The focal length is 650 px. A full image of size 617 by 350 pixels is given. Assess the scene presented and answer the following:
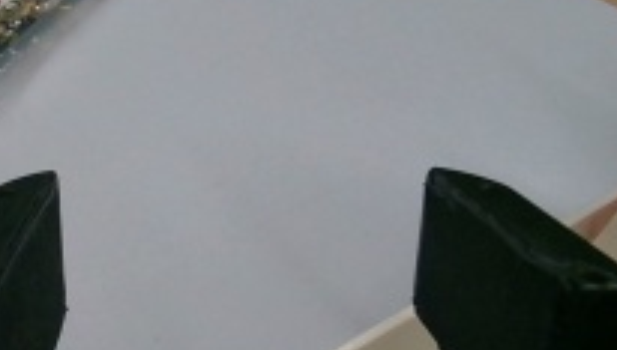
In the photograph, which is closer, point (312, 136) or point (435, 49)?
point (312, 136)

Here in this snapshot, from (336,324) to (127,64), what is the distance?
183 mm

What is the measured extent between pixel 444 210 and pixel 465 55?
0.303 metres

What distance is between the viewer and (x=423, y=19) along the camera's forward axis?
0.405m

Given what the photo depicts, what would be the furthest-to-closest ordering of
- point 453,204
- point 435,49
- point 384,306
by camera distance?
point 435,49
point 384,306
point 453,204

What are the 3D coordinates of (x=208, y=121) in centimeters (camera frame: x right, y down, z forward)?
(-5.0, -2.7, 32.1)

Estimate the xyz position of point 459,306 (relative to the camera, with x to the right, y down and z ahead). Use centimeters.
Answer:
(2.0, 1.8, 9.4)

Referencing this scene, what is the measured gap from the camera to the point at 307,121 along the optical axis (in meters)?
0.330

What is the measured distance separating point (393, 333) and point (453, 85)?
0.199 meters

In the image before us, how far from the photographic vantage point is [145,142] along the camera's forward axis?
30.5 cm

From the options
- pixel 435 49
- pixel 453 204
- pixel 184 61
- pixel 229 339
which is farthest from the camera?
pixel 435 49

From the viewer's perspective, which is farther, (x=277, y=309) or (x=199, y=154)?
(x=199, y=154)

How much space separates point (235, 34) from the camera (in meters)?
0.374

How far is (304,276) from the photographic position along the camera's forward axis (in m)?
0.266

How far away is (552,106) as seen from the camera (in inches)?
14.24

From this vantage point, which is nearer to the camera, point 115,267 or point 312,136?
point 115,267

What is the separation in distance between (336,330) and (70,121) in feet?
0.536

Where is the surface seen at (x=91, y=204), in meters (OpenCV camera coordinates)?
(-0.095, 0.013, 0.275)

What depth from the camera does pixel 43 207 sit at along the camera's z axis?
0.083 meters

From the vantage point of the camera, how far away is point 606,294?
0.074 m

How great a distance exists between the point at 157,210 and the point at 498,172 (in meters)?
0.159

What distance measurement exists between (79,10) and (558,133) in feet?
0.866

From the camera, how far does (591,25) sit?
420 mm
